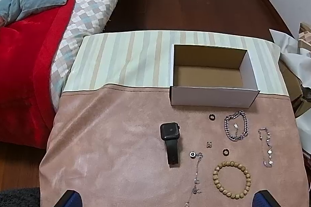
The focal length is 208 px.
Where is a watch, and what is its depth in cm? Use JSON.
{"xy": [170, 140], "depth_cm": 37.0}
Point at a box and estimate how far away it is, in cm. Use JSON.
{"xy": [213, 97], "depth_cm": 41.5}
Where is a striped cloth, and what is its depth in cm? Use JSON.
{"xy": [124, 64], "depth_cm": 50.2}
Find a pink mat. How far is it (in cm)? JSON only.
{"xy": [114, 165], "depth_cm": 39.6}
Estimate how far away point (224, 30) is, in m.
1.201
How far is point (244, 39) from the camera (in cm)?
54.4
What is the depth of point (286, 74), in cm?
84.8
